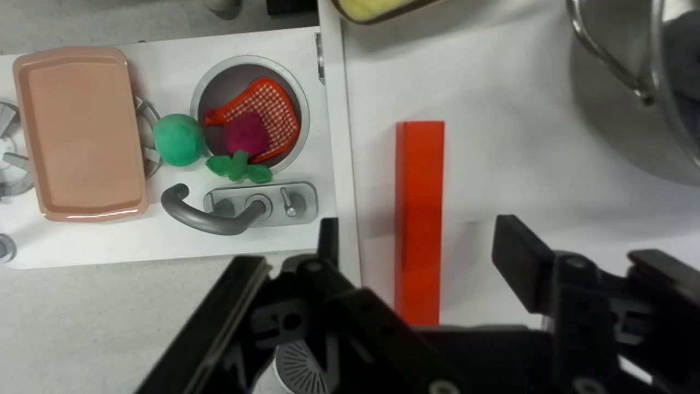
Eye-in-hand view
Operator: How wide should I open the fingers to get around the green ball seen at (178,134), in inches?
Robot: 2.3 inches
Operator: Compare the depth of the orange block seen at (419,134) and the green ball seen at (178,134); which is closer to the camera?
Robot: the orange block
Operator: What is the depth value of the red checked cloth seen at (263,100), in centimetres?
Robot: 57.5 centimetres
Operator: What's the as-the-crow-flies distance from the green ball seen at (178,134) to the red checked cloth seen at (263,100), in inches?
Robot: 5.2 inches
